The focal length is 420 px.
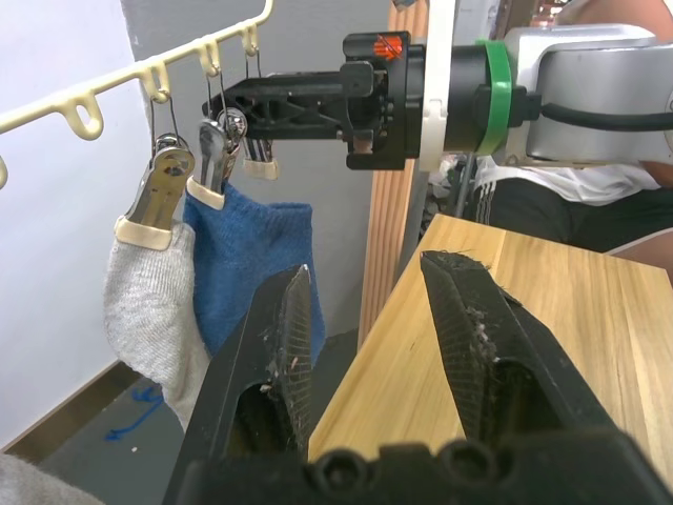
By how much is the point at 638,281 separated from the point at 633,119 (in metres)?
0.43

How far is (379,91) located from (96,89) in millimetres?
107

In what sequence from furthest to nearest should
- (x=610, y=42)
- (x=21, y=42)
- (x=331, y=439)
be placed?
1. (x=21, y=42)
2. (x=331, y=439)
3. (x=610, y=42)

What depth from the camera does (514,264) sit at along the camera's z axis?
20.45 inches

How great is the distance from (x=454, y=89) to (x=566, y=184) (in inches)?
32.17

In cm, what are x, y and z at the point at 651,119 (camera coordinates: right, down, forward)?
(11.6, -5.0, 15.5)

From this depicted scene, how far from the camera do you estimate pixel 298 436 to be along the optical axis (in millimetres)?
70

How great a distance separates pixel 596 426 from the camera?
0.203 ft

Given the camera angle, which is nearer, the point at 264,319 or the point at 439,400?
the point at 264,319

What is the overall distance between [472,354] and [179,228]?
130 millimetres

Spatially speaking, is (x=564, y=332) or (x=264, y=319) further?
(x=564, y=332)

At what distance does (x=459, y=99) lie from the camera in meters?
0.18

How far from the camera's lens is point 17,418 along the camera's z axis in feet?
2.65

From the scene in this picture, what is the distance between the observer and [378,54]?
172mm

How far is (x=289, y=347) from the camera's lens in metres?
0.07

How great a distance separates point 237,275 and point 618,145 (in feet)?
0.57

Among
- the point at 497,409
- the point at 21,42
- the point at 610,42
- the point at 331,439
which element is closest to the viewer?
the point at 497,409

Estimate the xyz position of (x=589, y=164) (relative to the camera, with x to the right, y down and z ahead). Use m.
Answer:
(0.110, -0.039, 0.185)

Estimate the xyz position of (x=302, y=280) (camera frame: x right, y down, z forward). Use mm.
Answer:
(-10, 7, 101)

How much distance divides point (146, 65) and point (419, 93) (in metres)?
0.11

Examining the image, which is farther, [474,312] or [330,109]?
[330,109]

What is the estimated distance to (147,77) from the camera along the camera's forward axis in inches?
5.39

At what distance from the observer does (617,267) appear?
519 mm
